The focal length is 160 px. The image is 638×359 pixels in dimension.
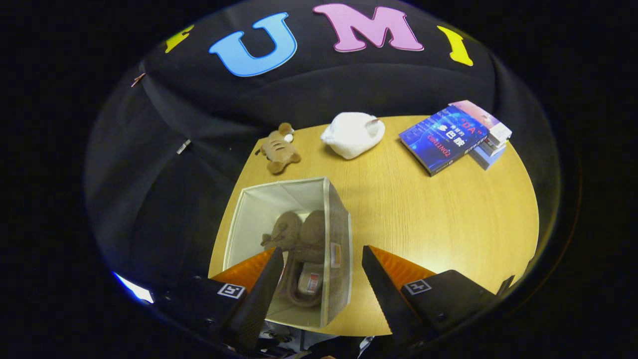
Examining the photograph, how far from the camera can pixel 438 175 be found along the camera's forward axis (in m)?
0.360

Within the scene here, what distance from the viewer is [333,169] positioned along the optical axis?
1.627 feet

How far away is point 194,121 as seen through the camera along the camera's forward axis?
2.008 ft

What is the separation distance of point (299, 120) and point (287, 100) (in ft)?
0.414

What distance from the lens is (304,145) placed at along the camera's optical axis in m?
0.613

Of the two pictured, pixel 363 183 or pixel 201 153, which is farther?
pixel 201 153

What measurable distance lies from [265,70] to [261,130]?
0.374 meters

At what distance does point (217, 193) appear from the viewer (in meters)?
0.821

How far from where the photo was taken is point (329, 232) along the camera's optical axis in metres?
0.207

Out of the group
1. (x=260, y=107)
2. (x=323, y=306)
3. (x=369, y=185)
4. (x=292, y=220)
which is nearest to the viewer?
(x=323, y=306)

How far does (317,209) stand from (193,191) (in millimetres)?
777

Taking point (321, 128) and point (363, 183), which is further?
point (321, 128)

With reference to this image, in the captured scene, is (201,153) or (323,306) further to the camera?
(201,153)

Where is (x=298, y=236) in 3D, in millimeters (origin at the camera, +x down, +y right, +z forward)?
(122, -53, 326)

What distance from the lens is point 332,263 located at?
0.190 meters

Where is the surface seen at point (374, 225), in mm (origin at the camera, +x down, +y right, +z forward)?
(105, 118, 355)

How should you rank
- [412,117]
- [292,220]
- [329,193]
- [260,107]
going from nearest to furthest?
[329,193]
[292,220]
[412,117]
[260,107]

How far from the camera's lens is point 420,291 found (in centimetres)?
5.7

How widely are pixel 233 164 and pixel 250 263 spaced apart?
3.244 feet

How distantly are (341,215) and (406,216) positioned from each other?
0.162 meters

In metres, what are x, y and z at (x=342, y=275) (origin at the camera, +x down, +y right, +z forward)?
(0.171, 0.031, 0.233)

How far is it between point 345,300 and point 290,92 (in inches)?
30.14

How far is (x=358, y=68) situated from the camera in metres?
0.425
